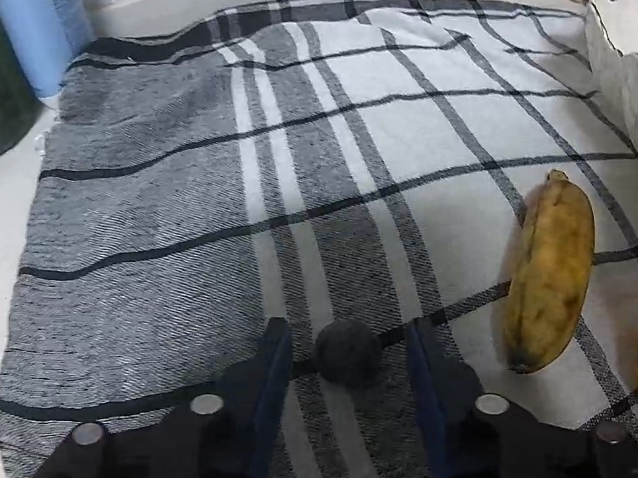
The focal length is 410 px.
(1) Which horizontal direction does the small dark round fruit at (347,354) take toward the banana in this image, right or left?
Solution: right
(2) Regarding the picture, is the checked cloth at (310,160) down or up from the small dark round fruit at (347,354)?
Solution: up
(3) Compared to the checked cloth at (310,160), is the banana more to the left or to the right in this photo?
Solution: right
